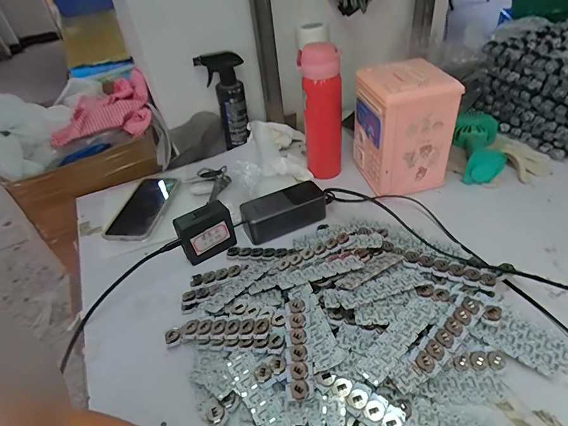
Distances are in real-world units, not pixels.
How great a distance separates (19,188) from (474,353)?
2.549 ft

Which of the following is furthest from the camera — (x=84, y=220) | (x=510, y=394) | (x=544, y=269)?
(x=84, y=220)

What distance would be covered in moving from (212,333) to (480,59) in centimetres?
75.6

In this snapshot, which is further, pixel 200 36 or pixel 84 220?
pixel 200 36

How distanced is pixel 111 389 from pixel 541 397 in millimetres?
494

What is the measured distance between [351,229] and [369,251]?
0.250 feet

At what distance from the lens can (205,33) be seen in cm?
94.6

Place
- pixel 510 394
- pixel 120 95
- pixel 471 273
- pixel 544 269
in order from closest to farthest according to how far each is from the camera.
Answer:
pixel 510 394 < pixel 471 273 < pixel 544 269 < pixel 120 95

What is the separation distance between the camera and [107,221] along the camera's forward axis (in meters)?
0.643

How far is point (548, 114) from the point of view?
67.6cm

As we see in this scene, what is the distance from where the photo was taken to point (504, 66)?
72.9 centimetres

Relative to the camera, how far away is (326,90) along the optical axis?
2.010 ft

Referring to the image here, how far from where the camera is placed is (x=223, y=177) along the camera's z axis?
68.7 centimetres

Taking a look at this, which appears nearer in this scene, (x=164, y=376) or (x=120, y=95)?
(x=164, y=376)

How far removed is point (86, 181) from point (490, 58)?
84.6 centimetres

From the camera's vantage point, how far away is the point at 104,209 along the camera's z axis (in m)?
0.683

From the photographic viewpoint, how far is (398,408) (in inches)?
14.30

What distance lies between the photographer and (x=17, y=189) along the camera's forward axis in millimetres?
692

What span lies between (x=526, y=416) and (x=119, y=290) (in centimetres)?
50.7

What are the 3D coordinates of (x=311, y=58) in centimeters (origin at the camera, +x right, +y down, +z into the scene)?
(4.3, -24.3, 58.8)

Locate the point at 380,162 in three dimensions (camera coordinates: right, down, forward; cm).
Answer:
(15.6, -8.2, 60.3)

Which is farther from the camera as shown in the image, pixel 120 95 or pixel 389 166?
pixel 120 95

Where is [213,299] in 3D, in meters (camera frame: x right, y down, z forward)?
(-0.091, 0.112, 0.483)
